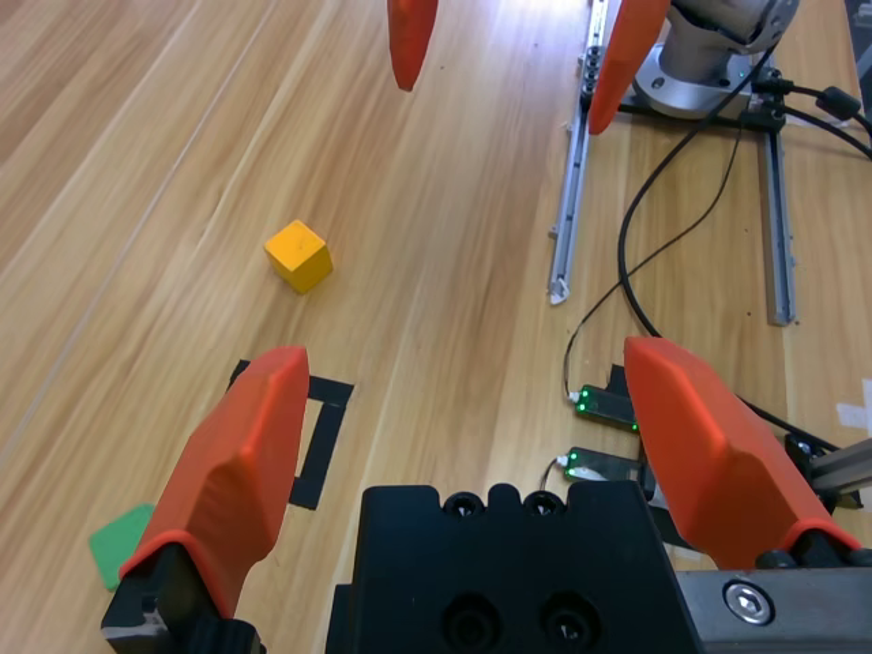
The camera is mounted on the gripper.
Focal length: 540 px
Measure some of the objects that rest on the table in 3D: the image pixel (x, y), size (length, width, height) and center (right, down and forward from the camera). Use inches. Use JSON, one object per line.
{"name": "orange cube", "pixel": [297, 254], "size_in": [1.7, 1.6, 1.6], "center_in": [-4.7, -2.3, 18.6]}

